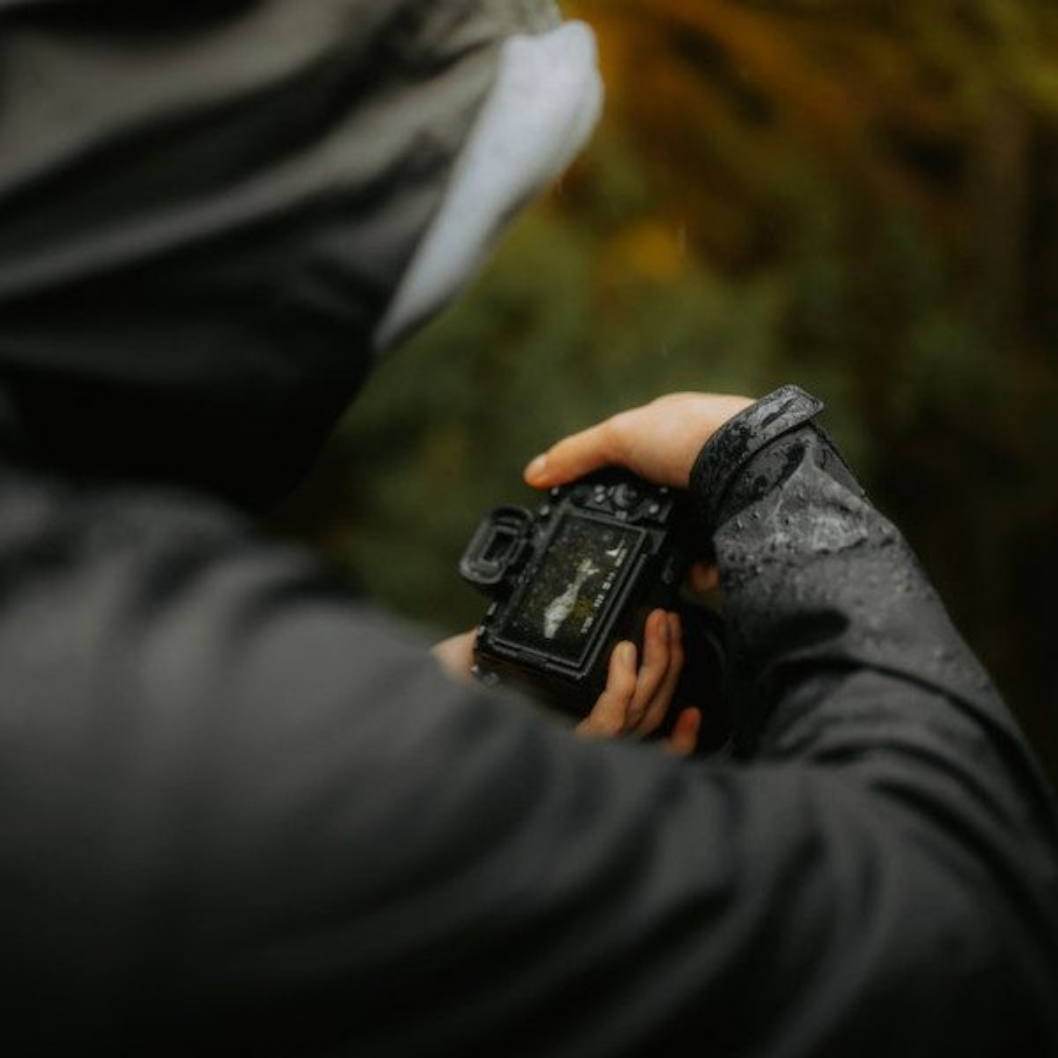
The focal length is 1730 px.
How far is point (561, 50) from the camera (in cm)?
72.5
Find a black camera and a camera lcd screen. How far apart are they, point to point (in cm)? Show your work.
Black camera: pixel (588, 588), depth ≈ 93.1 cm
Camera lcd screen: pixel (572, 588), depth ≈ 93.5 cm
Offset in the image plane ≈ 0.8 cm
Depth offset = 93.5 − 93.1 = 0.4 cm
Total distance = √(offset in the image plane² + depth offset²) = √(0.8² + 0.4²) = 0.9 cm
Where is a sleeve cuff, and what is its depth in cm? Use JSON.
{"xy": [746, 443], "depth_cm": 84.2}
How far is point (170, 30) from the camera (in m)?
0.639
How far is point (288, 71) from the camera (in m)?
0.644
